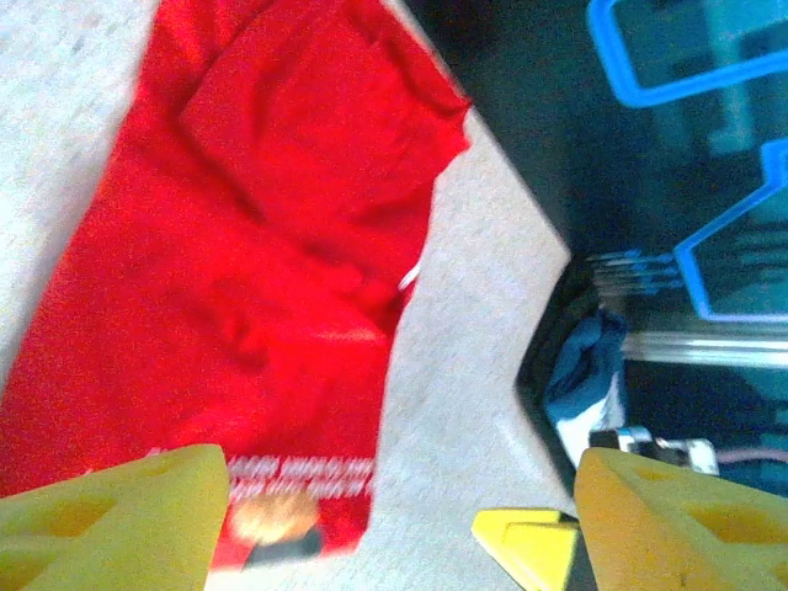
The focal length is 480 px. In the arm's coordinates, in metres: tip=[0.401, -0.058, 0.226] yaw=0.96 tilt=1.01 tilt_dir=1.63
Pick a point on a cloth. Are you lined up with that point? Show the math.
Cloth: pixel (223, 302)
Where the gripper would land if lowered vertically: (67, 390)
Offset right in the image ≈ 0.074 m
Offset up in the image ≈ 0.044 m
Image right, in the arm's axes = (cos(yaw), sin(yaw)) = (cos(0.96), sin(0.96)) = (0.574, 0.819)
Image up, in the arm's axes = (-sin(yaw), cos(yaw)) = (-0.819, 0.574)
Move = offset right · image right + offset up · image up = 0.074 · (0.574, 0.819) + 0.044 · (-0.819, 0.574) = (0.006, 0.086) m
New position = tip + move = (0.401, -0.058) + (0.006, 0.086) = (0.407, 0.028) m
Length of the move = √(0.006² + 0.086²) = 0.086 m
Lined up (within 0.02 m)? 0.086 ≥ 0.02, so no
